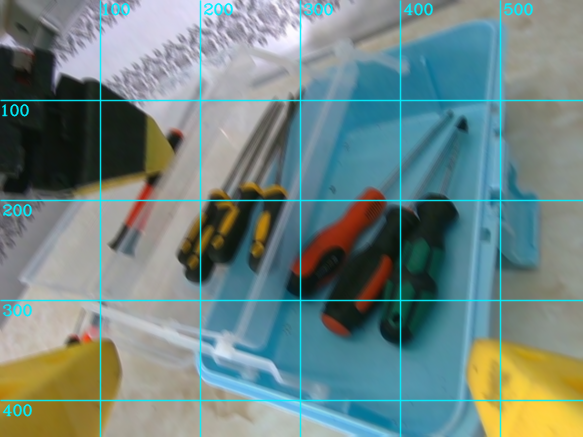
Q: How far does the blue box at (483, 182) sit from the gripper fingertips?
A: 0.134 meters
